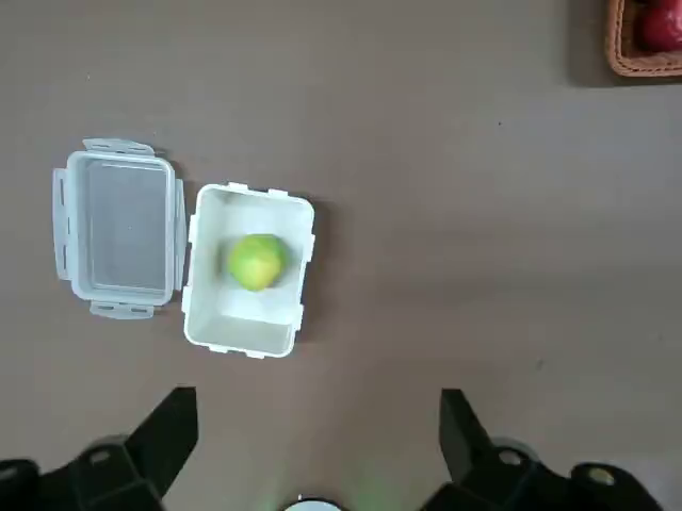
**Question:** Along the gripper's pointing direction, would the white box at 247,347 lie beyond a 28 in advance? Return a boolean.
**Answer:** false

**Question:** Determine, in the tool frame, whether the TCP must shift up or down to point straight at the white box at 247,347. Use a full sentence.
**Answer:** In the end effector's frame, pointing straight at the white box at 247,347 requires the gripper to move down.

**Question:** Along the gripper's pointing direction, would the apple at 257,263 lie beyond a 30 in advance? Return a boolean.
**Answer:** false

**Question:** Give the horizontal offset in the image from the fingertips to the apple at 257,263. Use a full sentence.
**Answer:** The side offset from the fingertips to the apple at 257,263 works out to 0.118 m left.

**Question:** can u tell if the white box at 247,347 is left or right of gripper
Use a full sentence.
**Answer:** To line up with the white box at 247,347, the gripper must shift left.

